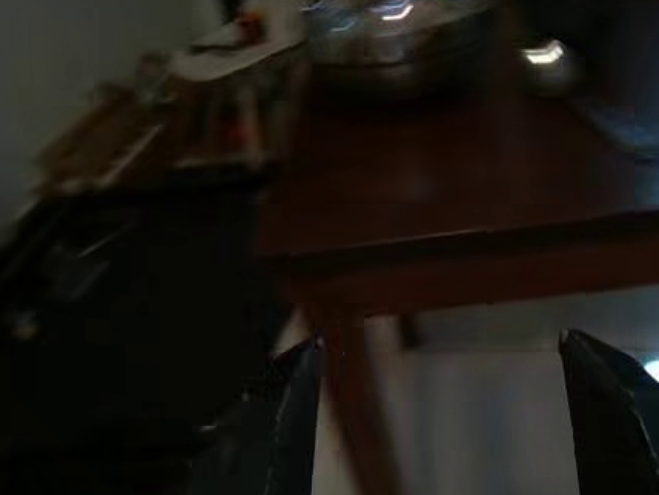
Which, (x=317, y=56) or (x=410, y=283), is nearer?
(x=410, y=283)

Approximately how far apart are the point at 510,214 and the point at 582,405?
300 millimetres

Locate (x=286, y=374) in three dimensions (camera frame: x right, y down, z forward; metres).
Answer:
(-0.006, 0.019, 0.093)

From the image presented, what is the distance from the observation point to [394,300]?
0.404 meters

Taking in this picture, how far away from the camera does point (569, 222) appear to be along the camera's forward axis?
14.31 inches

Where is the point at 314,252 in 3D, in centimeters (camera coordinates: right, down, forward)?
(-0.9, 0.4, 38.8)

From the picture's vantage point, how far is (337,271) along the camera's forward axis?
393mm

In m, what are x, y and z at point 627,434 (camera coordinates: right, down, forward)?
(0.039, 0.024, 0.078)

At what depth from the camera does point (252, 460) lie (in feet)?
0.253

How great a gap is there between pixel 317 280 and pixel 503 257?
0.380ft

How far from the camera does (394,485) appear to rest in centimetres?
55.4

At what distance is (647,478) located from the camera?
2.81 inches

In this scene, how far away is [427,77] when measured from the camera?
51.3 cm

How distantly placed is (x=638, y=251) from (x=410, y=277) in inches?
5.48

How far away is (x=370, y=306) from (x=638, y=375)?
32.4cm

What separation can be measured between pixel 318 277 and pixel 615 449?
32.1 cm

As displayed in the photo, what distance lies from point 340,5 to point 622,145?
0.278m

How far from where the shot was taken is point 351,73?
52.1 cm

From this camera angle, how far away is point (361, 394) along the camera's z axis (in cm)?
47.2
